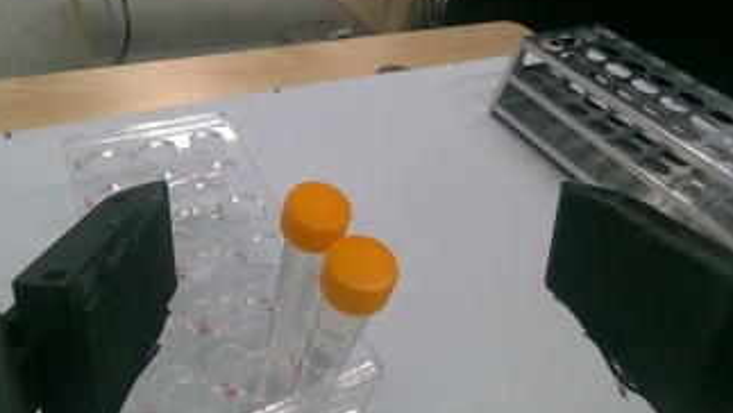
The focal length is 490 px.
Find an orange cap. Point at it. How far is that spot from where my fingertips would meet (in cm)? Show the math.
Where the fingertips would meet: at (354, 210), depth ≈ 11.2 cm
Orange cap: at (359, 273), depth ≈ 13.4 cm
Forward = object depth - fingertip depth = 13.4 - 11.2 = 2.2 cm
Right of the fingertips ≈ 0.3 cm
Down from the fingertips ≈ 1.7 cm
Straight-line distance = sqrt(forward^2 + right^2 + down^2) = sqrt(2.2^2 + 0.3^2 + 1.7^2) = 2.8 cm
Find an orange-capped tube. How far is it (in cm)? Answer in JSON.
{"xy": [316, 212], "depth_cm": 14.8}
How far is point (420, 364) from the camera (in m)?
0.25
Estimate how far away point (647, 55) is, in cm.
39.0
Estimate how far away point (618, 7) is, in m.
1.06
